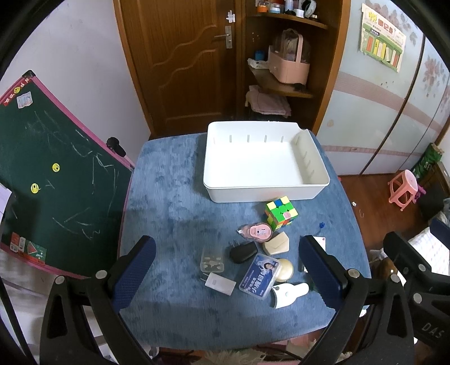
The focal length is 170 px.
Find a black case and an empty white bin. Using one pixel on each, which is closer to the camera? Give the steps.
Black case: at (243, 252), depth: about 35.1 cm
Empty white bin: at (312, 191), depth: about 39.0 cm
Depths: 35.1 < 39.0
Closer: black case
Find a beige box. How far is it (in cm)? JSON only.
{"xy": [277, 245], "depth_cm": 35.5}
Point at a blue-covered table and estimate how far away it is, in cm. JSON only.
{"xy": [168, 208], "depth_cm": 43.9}
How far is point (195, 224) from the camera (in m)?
0.413
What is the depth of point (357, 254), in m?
0.336
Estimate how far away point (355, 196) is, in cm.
116.6
